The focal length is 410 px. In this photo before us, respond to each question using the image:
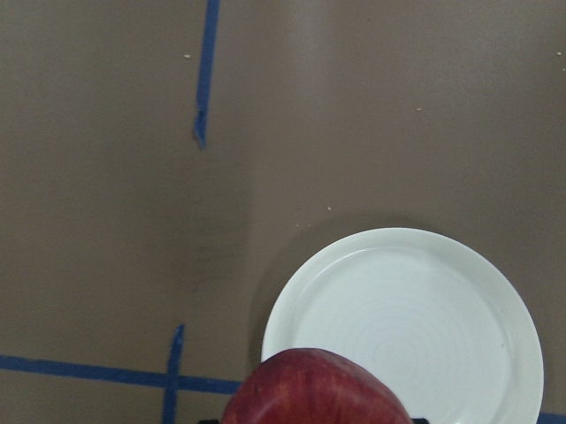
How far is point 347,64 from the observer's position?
1.035 ft

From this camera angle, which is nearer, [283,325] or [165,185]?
[283,325]

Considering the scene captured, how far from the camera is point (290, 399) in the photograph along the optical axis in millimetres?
150

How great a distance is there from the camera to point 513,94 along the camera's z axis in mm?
311

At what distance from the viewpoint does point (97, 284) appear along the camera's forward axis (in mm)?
301

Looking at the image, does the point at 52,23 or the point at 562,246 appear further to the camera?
the point at 52,23

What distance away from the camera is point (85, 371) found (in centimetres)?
29.5

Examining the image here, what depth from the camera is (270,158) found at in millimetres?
309

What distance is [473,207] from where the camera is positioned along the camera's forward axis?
0.991ft

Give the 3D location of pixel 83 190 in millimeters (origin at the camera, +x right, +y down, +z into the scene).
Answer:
(-150, -18, 309)

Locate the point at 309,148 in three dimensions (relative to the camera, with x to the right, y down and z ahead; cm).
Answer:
(2.0, -4.9, 30.9)

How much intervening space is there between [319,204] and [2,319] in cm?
24.8

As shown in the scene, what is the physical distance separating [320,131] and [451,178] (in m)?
0.103

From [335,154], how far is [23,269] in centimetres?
24.7

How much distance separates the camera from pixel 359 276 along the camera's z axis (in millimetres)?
292

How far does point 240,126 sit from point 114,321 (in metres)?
0.170

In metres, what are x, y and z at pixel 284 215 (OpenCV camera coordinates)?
(0.001, 0.001, 0.304)

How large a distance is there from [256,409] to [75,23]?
321 millimetres

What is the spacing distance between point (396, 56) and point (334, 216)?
0.134 m

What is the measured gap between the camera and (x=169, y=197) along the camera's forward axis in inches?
12.08

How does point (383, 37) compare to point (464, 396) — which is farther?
point (383, 37)
